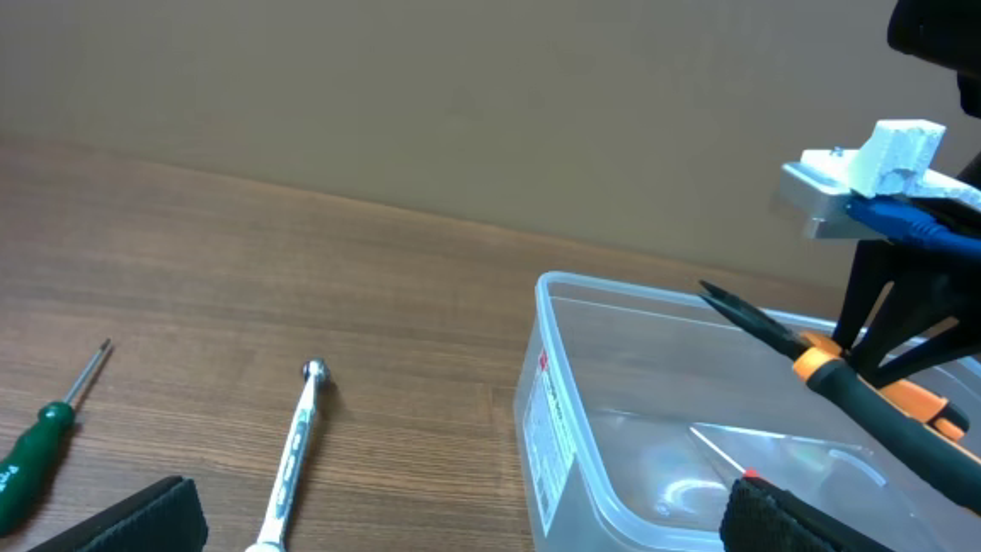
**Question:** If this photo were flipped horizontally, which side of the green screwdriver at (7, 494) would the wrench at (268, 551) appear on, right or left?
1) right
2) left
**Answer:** 2

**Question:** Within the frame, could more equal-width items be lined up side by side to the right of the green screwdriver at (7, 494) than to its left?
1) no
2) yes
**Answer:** 2

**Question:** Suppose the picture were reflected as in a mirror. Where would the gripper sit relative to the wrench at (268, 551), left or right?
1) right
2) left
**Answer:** 2

